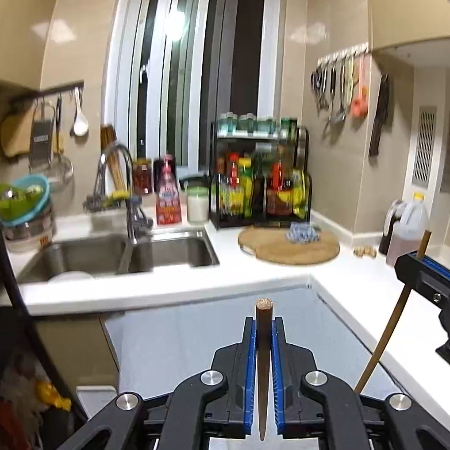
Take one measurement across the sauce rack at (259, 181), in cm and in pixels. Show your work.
Real span ≈ 40.9 cm
Opposite edges: (209, 170), (307, 170)
Span in pixels = 307 - 209 = 98 px
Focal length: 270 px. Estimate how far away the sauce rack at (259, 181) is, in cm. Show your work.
Distance = focal length * real span / span in pixels = 270 * 40.9 / 98 = 112.7 cm
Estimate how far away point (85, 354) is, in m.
0.619
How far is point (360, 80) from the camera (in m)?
0.705
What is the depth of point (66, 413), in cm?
57.8
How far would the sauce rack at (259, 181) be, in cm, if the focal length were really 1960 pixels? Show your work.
Distance = focal length * real span / span in pixels = 1960 * 40.9 / 98 = 818.0 cm
